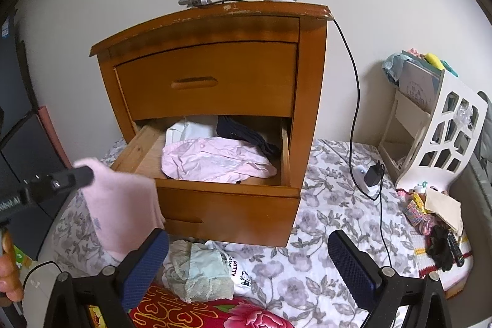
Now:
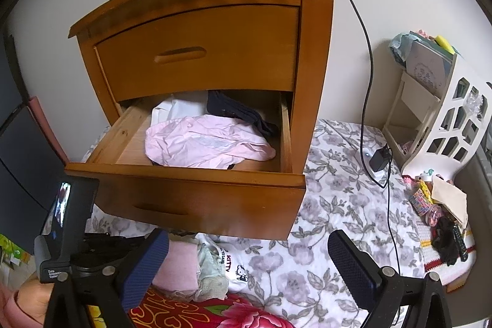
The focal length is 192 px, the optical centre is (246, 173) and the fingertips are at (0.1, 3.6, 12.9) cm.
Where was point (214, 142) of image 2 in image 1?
[223, 161]
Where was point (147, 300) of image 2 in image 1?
[161, 299]
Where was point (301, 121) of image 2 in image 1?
[299, 142]
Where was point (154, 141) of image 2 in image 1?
[169, 158]
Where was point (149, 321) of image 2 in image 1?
[163, 317]
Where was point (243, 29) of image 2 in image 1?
[250, 62]
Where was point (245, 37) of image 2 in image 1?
[251, 70]
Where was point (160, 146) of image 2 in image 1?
[175, 163]
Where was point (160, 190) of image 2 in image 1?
[174, 199]
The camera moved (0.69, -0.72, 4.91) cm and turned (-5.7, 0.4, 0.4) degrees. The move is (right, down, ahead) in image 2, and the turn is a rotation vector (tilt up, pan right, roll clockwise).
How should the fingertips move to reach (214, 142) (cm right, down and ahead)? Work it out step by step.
Match in image 1: (223, 161)
Lens distortion: small
Without the rotation = (223, 161) rotated by (5.7, -0.4, -0.4) degrees = (221, 142)
Parallax in x = 221 − 214 = 7 px, too small to triangulate
Depth ≈ 32.1 cm
Right of the camera ≈ -5.5 cm
Down from the camera ≈ -5.2 cm
From the fingertips = (right, down, depth) − fingertips = (-5.5, -5.2, 32.1) − (0.1, 3.6, 12.9) = (-5.6, -8.8, 19.2) cm
Between the fingers? no
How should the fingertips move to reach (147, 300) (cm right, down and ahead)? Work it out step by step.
Match in image 1: (161, 299)
Lens distortion: too large to triangulate
Depth ≈ 20.0 cm
Right of the camera ≈ -14.0 cm
Down from the camera ≈ 18.1 cm
From the fingertips = (right, down, depth) − fingertips = (-14.0, 18.1, 20.0) − (0.1, 3.6, 12.9) = (-14.1, 14.5, 7.1) cm
Between the fingers? no
